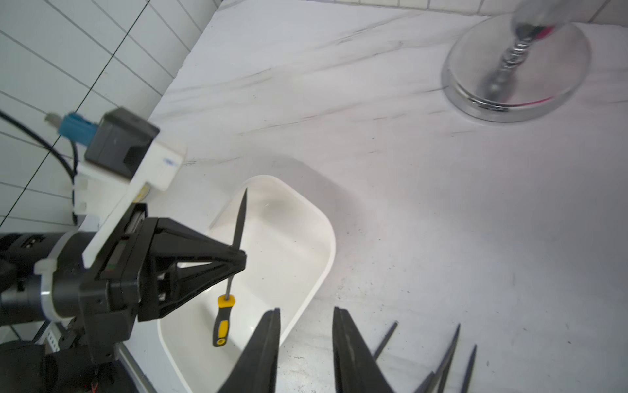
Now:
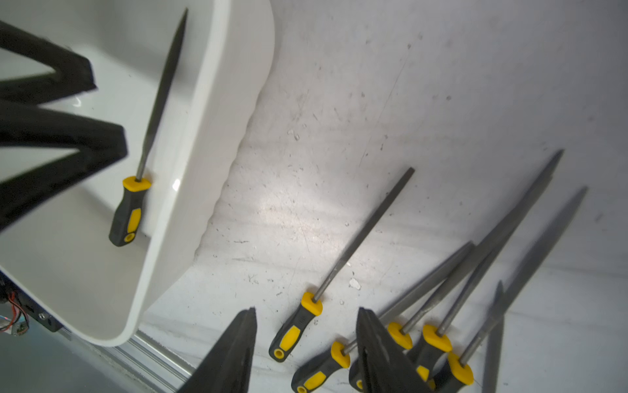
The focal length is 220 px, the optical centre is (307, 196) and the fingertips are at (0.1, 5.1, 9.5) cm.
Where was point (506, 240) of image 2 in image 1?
[447, 372]
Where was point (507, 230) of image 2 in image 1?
[447, 365]
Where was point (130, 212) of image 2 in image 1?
[220, 321]
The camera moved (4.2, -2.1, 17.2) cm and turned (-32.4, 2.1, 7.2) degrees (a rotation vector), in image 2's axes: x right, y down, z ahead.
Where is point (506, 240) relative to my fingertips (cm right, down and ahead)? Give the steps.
Same point in image 1: (447, 372)
Lens distortion: small
Corrected for the turn = (447, 372) rotated by (32.4, -2.1, -7.2) degrees = (419, 206)
Parallax in x = 419 - 506 = -87 px
Pixels from centre = 419 - 307 = 112 px
Depth = (focal length * move right - pixels from centre * move ahead) / parallax = (220 * 4.2 - 112 * 17.2) / (-87) = (924 - 1926.4) / (-87) = -1002.4 / (-87) = 11.5 cm
Right of the camera = (x - centre x) * depth / focal length = (506 - 307) * 11.5 / 220 = 10.4 cm
Down from the camera = (y - centre y) * depth / focal length = (240 - 196) * 11.5 / 220 = 2.3 cm
Offset = (right, down, depth) - fingertips = (10.4, 2.3, 11.5) - (0.1, 5.1, 9.5) = (10.3, -2.8, 2.0) cm
Between the fingers? no
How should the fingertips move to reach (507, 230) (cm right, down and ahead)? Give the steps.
Same point in image 1: (447, 365)
Lens distortion: small
Corrected for the turn = (447, 365) rotated by (32.4, -2.1, -7.2) degrees = (420, 201)
Parallax in x = 420 - 507 = -87 px
Pixels from centre = 420 - 307 = 113 px
Depth = (focal length * move right - pixels from centre * move ahead) / parallax = (220 * 4.2 - 113 * 17.2) / (-87) = (924 - 1943.6) / (-87) = -1019.6 / (-87) = 11.7 cm
Right of the camera = (x - centre x) * depth / focal length = (507 - 307) * 11.7 / 220 = 10.6 cm
Down from the camera = (y - centre y) * depth / focal length = (230 - 196) * 11.7 / 220 = 1.8 cm
Offset = (right, down, depth) - fingertips = (10.6, 1.8, 11.7) - (0.1, 5.1, 9.5) = (10.5, -3.3, 2.2) cm
Between the fingers? no
